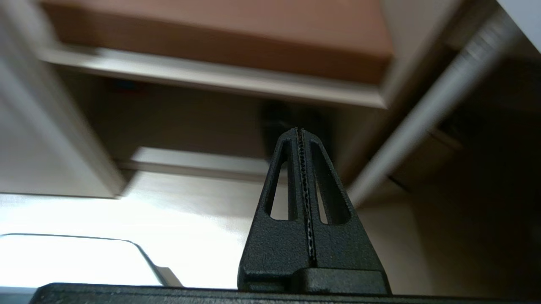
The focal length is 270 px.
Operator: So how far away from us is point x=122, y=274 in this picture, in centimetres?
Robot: 50.3 cm.
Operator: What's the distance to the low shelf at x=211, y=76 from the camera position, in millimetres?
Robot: 551 mm.
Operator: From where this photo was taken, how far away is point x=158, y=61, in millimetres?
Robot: 549 mm.
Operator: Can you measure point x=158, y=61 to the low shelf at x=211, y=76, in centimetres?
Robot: 11.0 cm.
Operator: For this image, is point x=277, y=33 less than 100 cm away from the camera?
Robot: Yes.
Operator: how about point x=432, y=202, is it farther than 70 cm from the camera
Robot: Yes.
